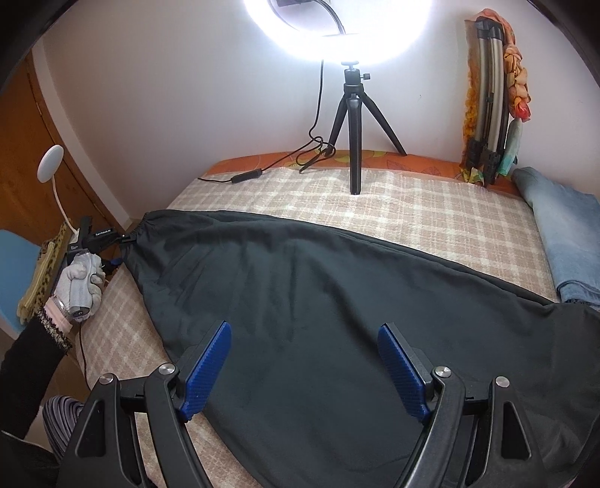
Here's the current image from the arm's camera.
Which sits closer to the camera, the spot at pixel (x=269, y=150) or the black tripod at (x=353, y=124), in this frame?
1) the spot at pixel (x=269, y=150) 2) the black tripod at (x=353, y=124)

2

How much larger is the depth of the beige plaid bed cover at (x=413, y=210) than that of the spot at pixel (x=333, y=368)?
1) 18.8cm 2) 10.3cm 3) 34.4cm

2

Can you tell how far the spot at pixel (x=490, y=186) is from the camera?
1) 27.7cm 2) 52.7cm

1

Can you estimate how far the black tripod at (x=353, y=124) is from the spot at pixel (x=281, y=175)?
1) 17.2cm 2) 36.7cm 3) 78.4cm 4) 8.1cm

1

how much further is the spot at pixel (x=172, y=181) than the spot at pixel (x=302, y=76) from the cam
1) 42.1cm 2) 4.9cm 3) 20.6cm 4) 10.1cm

1

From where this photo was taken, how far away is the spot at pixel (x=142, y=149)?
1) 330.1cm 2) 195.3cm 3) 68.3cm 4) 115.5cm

3

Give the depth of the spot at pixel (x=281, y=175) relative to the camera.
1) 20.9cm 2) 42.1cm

2

